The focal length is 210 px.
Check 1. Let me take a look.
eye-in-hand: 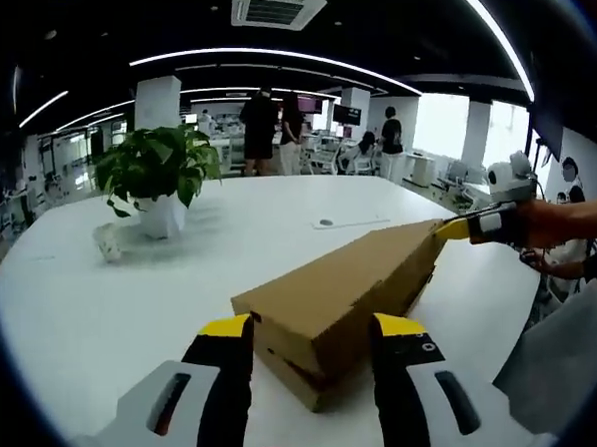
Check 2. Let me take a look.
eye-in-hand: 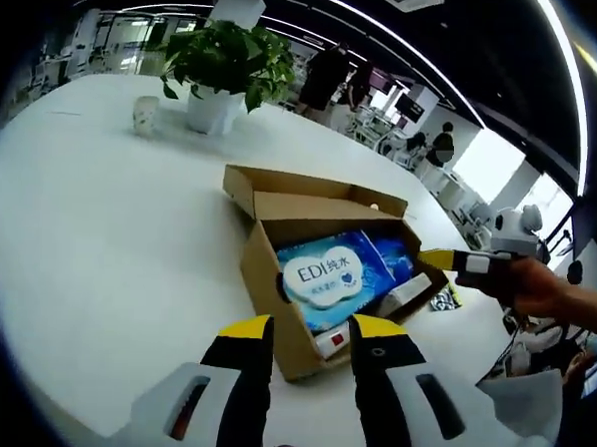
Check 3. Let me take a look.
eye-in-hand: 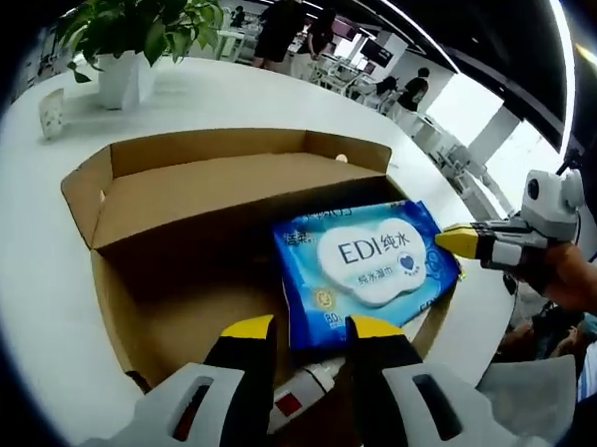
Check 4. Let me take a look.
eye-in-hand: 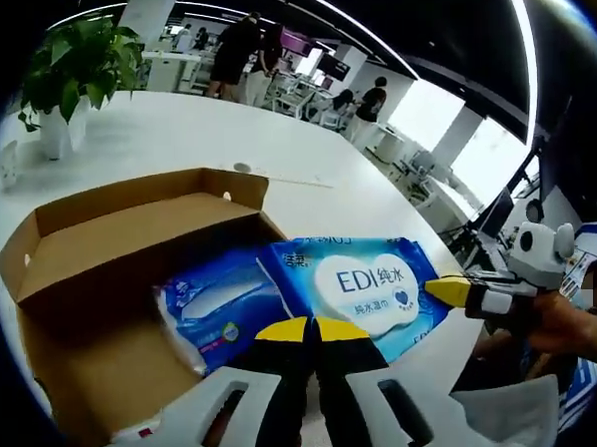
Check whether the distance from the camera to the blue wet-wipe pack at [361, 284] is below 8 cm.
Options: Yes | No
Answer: No
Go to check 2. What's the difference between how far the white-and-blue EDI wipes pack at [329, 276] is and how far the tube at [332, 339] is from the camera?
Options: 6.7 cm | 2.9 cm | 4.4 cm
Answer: 4.4 cm
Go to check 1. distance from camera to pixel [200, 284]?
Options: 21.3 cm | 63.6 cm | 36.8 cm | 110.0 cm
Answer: 36.8 cm
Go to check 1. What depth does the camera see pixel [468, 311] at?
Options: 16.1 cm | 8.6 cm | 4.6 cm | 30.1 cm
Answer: 30.1 cm
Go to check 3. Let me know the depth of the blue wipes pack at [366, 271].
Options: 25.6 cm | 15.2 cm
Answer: 15.2 cm
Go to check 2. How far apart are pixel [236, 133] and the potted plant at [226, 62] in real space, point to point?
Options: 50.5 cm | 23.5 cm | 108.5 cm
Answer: 23.5 cm
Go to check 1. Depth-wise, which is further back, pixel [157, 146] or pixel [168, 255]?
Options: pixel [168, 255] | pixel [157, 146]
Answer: pixel [168, 255]
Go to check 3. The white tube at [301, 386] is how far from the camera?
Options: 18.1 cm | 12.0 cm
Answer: 12.0 cm
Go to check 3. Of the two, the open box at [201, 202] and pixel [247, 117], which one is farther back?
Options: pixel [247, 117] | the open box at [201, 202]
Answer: pixel [247, 117]
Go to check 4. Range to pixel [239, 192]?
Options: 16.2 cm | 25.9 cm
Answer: 25.9 cm
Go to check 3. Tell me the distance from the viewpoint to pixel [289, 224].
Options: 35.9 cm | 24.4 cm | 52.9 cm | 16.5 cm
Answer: 16.5 cm
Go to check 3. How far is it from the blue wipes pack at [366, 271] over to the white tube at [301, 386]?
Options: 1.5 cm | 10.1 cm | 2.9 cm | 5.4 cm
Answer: 10.1 cm
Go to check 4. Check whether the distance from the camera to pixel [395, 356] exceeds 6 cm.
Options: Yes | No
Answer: Yes
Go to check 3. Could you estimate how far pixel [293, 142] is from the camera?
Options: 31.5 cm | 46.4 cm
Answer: 31.5 cm
